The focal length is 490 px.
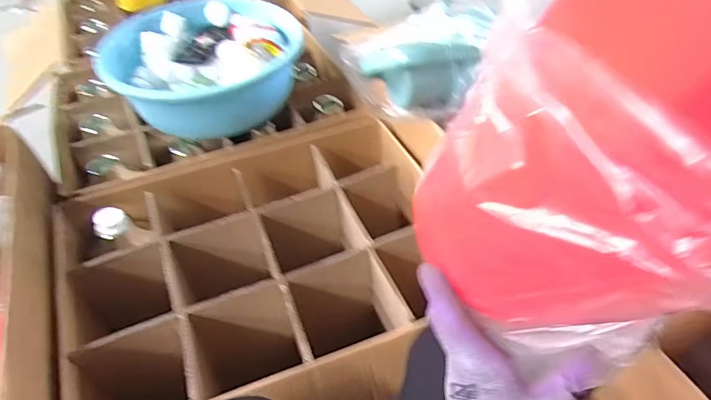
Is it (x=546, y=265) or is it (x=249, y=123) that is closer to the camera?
(x=546, y=265)

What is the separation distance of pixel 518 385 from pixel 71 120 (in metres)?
1.018

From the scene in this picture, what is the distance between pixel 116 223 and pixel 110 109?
0.376m

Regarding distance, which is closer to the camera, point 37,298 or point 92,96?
point 37,298

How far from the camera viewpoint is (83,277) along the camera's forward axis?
752 mm

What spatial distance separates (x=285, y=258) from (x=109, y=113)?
1.711 ft

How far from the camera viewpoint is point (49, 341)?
0.658 meters

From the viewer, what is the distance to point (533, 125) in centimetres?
21.3

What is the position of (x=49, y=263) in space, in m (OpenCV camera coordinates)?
(-0.451, 0.094, 0.743)

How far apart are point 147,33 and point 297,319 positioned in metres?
0.674

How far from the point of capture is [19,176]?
0.790 metres

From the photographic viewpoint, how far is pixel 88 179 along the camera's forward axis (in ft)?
3.289

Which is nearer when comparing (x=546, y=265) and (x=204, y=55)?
(x=546, y=265)

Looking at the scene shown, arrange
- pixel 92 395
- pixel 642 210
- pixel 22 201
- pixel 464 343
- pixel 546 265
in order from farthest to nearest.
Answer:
pixel 22 201, pixel 92 395, pixel 464 343, pixel 546 265, pixel 642 210

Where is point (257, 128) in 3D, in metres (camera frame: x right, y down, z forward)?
(-0.193, -0.142, 0.988)

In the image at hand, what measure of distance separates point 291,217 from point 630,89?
0.717 m

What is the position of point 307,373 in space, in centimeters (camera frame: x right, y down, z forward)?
(-6.2, 22.3, 63.6)

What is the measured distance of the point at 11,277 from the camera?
64.2cm

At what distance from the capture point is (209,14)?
1.044m

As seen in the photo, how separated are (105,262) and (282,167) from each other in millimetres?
363

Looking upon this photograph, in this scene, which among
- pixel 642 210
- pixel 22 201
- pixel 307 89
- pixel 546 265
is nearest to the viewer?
pixel 642 210

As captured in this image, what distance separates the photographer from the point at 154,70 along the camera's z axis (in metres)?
1.006

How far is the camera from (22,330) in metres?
0.617
